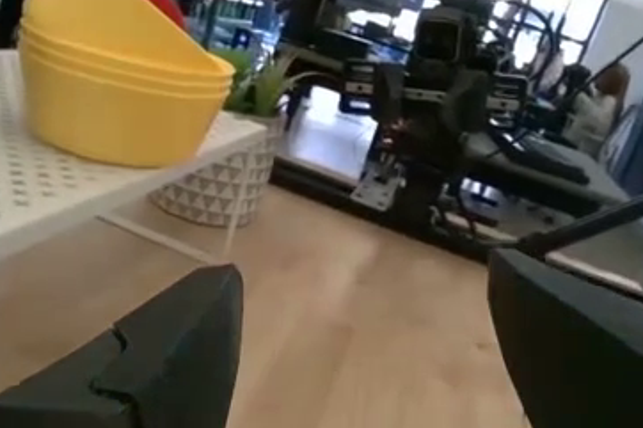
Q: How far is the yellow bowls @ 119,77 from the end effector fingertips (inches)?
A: About 8.2 inches
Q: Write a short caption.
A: A gripper's view of a wooden tabletop beside a white shelf holding stacked yellow bowls.
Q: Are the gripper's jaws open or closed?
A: The gripper's jaws are open.
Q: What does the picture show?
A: A gripper's black jaws are over a light wooden surface, with yellow bowls on a white perforated shelf, a potted plant and black robotic equipment beyond.
